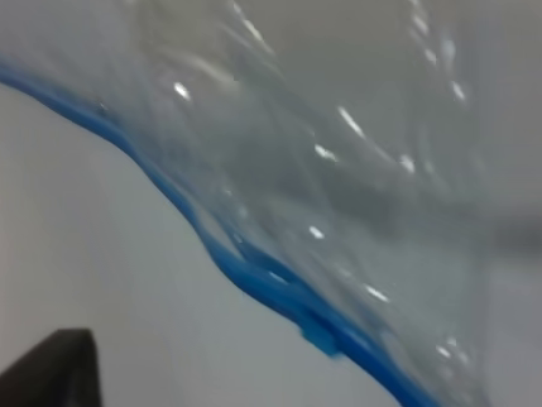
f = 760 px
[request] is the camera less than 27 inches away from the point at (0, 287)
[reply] Yes.
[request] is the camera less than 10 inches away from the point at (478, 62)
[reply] Yes.
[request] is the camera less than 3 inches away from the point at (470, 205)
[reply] No.
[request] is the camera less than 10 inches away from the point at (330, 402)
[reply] Yes.
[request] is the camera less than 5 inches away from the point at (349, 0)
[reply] No.
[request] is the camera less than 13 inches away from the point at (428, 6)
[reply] Yes.
